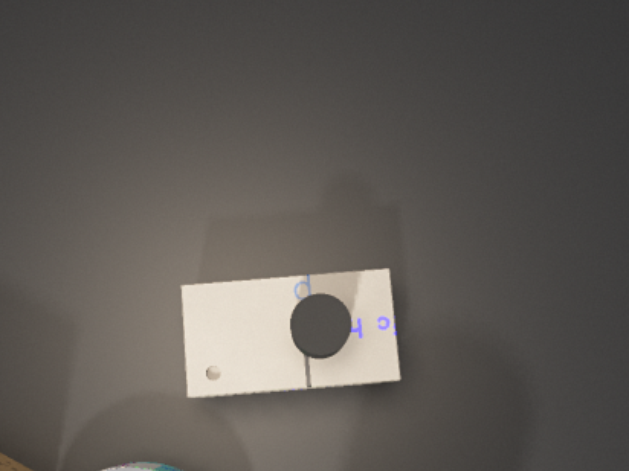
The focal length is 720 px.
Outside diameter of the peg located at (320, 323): 2.3cm
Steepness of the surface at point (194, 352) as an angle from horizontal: 1°
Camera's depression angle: 77°
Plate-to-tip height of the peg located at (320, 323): 2.6cm
